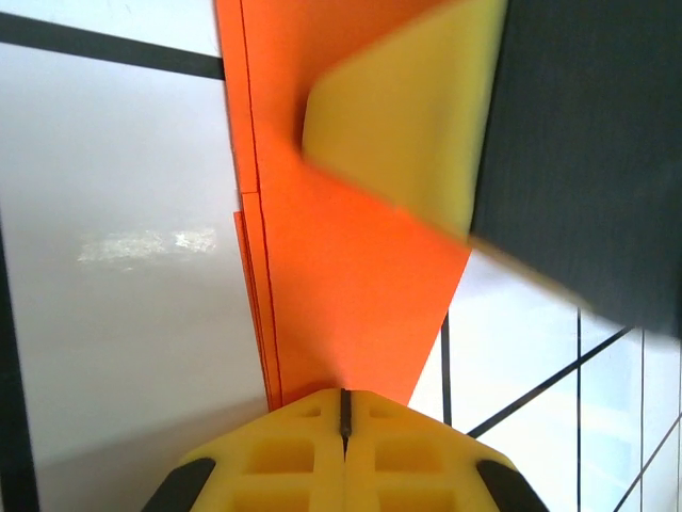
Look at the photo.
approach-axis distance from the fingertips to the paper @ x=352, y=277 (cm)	2
